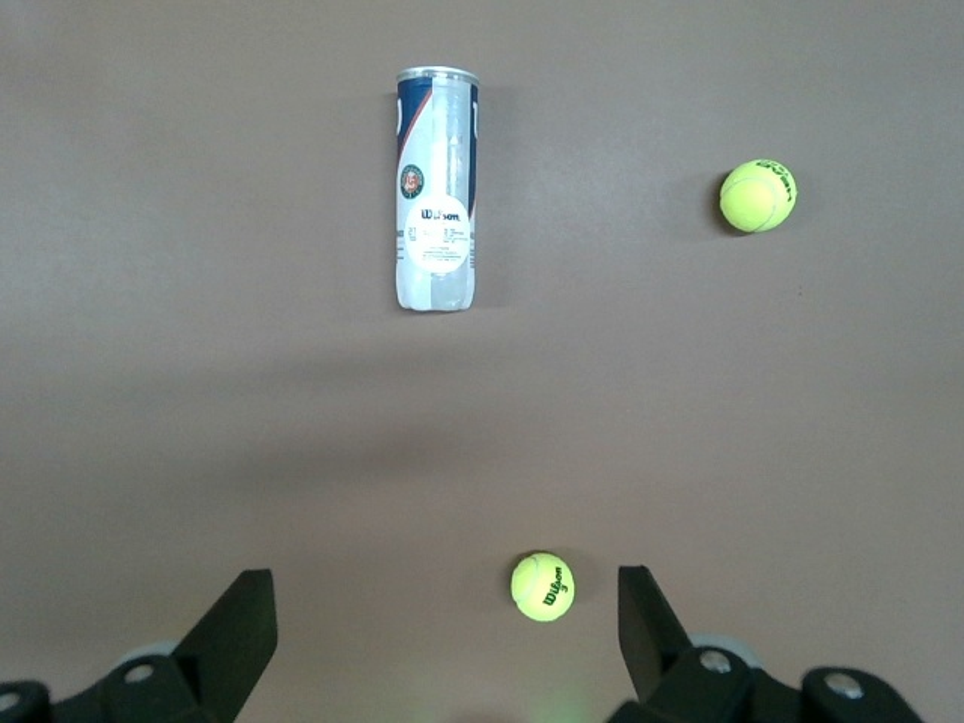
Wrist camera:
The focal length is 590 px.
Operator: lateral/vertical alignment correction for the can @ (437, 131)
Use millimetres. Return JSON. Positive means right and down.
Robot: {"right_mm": -28, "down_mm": -223}
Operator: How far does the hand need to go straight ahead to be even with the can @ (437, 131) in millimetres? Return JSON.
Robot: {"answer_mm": 381}
